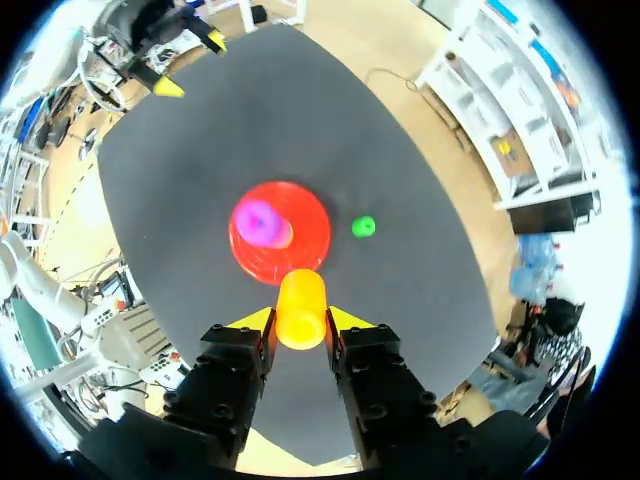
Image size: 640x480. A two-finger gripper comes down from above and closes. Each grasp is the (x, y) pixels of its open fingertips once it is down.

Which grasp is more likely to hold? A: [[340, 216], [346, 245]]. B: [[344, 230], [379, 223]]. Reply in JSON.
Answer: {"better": "B", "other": "misses"}

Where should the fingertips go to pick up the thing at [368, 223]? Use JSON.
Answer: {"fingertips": [[358, 213], [364, 241]]}

